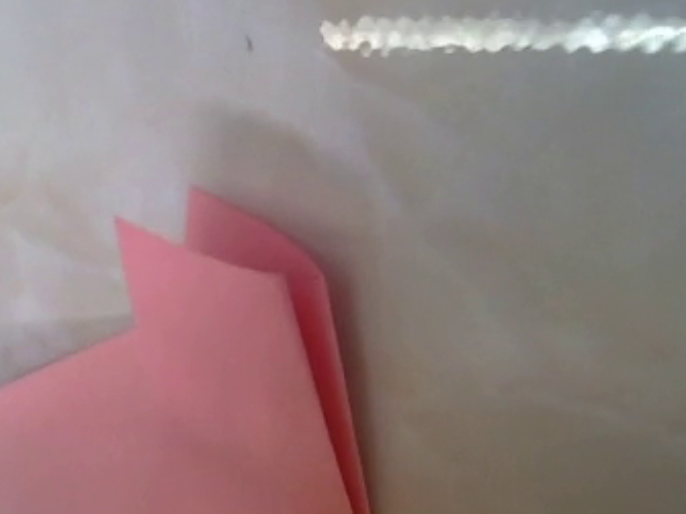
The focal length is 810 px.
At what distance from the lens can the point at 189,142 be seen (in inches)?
3.10

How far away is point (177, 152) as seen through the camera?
0.08m

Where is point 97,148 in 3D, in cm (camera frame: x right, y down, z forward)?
(-2.7, -1.2, 8.6)

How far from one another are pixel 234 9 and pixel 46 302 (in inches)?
1.94

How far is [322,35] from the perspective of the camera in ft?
0.22

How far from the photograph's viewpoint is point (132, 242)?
8.7cm

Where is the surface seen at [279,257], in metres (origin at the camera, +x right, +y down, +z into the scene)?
(-0.006, 0.000, 0.076)

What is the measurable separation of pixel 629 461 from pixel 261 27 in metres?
0.05

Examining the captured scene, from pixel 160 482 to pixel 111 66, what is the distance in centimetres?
5.0

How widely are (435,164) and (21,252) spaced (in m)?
0.06

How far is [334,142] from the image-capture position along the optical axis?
70mm

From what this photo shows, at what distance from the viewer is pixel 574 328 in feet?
0.20

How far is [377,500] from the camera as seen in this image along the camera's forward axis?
0.08 m

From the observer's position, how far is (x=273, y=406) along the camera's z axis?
3.24 inches

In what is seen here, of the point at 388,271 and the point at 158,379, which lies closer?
the point at 388,271

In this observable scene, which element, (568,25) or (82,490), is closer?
(568,25)

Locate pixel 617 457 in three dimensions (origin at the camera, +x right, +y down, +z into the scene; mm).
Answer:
(21, 16, 64)

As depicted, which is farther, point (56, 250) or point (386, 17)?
point (56, 250)

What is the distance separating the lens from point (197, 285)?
0.272ft

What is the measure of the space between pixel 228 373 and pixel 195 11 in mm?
37

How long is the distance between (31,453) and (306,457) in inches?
2.08
